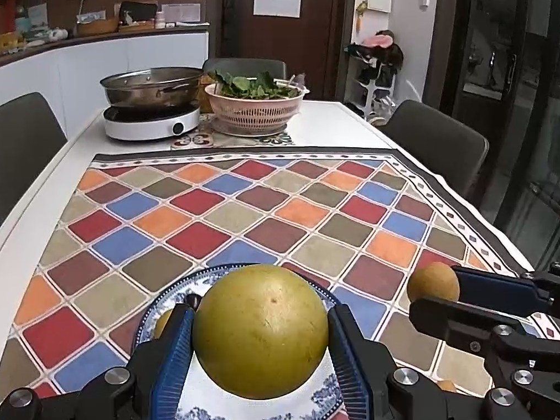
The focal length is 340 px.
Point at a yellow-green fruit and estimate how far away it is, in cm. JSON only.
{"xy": [259, 322], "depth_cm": 9.5}
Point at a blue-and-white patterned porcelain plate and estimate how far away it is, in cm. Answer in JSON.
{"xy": [210, 412], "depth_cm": 25.0}
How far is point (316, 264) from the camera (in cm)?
43.0
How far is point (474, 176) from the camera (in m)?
0.66
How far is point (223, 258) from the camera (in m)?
0.43
